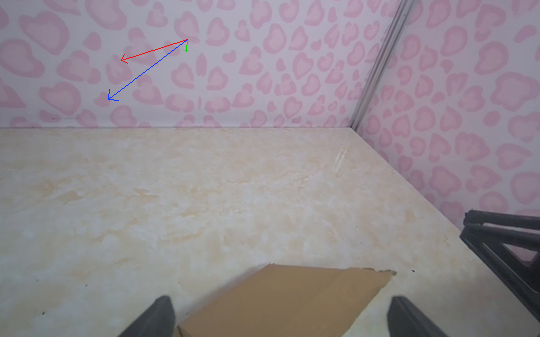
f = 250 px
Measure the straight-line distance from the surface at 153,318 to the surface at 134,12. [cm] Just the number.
64.1
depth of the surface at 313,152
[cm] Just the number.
75.8
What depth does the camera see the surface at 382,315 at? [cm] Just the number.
40.9
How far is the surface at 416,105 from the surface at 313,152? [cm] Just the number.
37.2
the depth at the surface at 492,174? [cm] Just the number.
61.1
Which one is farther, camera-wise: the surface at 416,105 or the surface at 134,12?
surface at 416,105
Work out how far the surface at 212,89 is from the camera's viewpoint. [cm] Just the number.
70.7
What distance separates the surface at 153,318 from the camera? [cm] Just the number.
8.3
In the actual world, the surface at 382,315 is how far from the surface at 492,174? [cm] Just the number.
48.8
